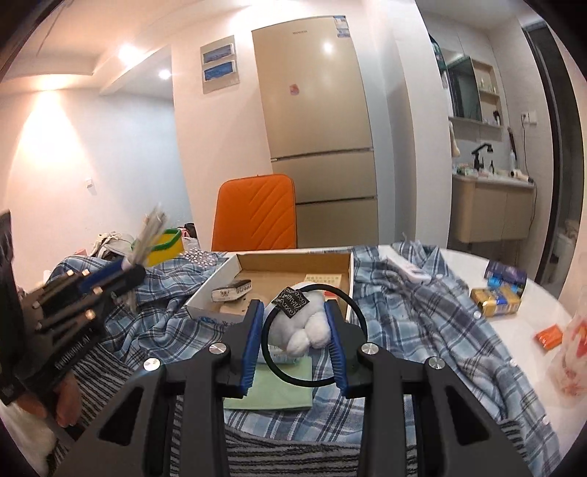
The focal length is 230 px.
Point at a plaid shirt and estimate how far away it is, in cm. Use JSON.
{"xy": [418, 321], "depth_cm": 26.5}
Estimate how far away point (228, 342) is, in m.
0.082
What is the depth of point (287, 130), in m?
1.009
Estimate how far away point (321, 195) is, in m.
1.117
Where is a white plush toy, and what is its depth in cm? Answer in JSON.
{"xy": [300, 332], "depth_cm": 10.8}
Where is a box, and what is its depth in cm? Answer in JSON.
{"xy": [270, 272], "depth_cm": 45.3}
